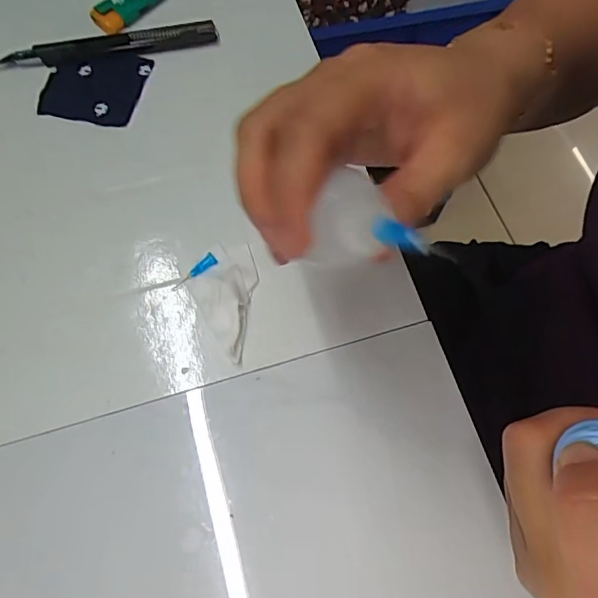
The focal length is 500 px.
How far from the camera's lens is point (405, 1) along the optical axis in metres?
0.926

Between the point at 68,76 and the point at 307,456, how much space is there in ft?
0.948

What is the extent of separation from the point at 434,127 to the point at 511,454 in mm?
111

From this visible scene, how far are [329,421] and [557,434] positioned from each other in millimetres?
139

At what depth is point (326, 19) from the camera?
0.919 m

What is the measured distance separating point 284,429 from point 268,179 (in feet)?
0.467

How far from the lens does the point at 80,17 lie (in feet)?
1.347

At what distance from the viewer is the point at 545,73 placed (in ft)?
0.747

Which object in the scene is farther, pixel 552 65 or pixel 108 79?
pixel 108 79

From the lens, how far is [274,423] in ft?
0.850

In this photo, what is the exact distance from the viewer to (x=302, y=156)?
15.0 cm

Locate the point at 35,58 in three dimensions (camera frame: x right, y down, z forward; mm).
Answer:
(-174, -158, 326)

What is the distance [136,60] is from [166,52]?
0.021 meters

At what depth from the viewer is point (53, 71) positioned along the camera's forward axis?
32.9cm

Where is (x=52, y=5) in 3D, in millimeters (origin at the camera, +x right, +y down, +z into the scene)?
(-202, -240, 405)

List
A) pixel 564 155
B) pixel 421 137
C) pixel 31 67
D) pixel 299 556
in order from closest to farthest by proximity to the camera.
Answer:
pixel 421 137 → pixel 299 556 → pixel 31 67 → pixel 564 155

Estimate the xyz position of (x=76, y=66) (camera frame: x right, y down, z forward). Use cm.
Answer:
(-14.9, -15.5, 33.0)

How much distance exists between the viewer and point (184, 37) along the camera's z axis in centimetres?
33.9

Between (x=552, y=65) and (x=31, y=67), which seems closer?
(x=552, y=65)

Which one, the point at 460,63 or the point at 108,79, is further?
the point at 108,79

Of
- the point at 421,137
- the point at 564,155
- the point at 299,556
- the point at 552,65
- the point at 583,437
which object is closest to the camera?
the point at 583,437

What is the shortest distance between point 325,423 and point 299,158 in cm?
15.6

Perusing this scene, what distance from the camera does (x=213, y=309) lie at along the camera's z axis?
0.271m
